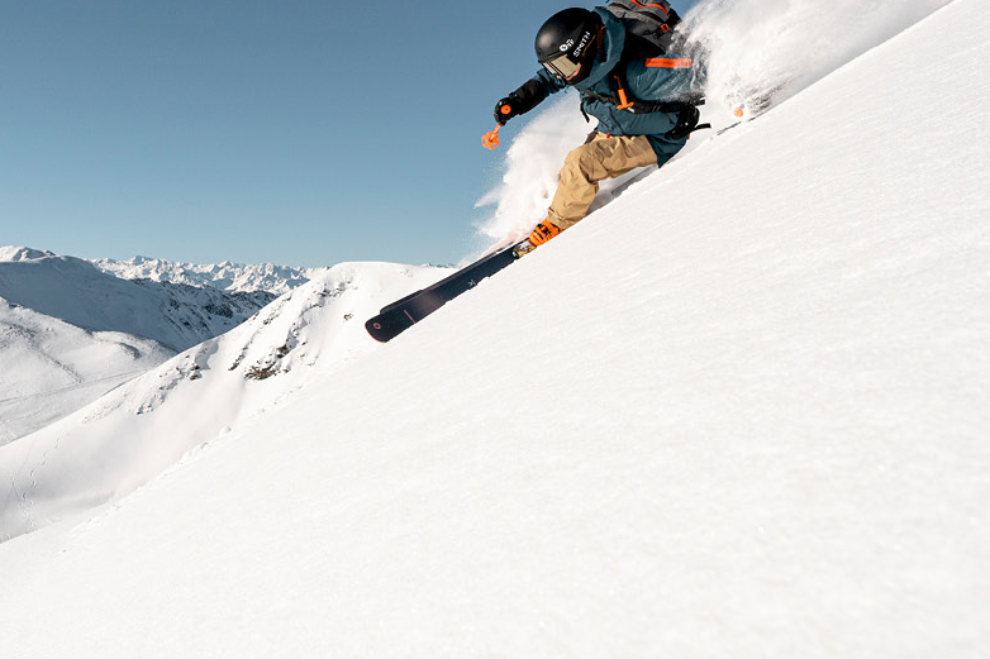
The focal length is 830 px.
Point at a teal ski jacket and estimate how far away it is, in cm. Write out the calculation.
Location: (636, 89)
Edge pixels: (545, 68), (695, 120)
Size in pixels = √((695 − 545)² + (120 − 68)²) = 159 px
Physical size ≈ 73.2 cm
Depth = focal length × physical size / size in pixels = 830 × 73.2 / 159 = 382.1 cm
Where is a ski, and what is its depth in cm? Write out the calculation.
Location: (438, 294)
Edge pixels: (369, 332), (518, 247)
Size in pixels = √((518 − 369)² + (332 − 247)²) = 172 px
Physical size ≈ 83.4 cm
Depth = focal length × physical size / size in pixels = 830 × 83.4 / 172 = 402.5 cm
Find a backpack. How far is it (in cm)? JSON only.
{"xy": [648, 44], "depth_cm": 381.1}
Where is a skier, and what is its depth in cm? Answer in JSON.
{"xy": [610, 95], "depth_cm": 380.5}
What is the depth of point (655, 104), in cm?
386.2
